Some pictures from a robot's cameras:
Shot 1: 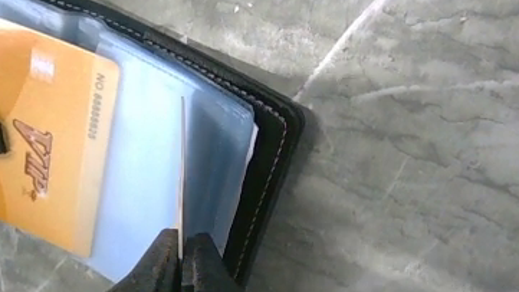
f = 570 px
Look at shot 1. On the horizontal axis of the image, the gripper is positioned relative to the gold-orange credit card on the right.
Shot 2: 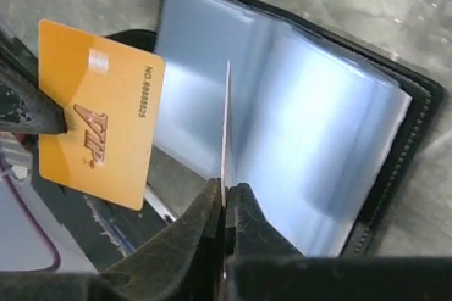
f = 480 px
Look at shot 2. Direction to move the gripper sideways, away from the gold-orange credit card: right.
